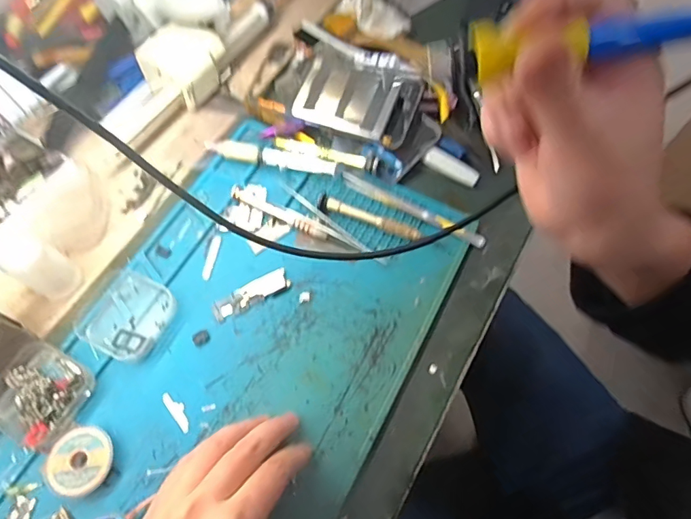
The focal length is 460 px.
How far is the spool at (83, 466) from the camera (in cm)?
32.0
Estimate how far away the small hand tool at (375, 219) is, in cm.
39.4
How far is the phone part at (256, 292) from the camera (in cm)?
37.4
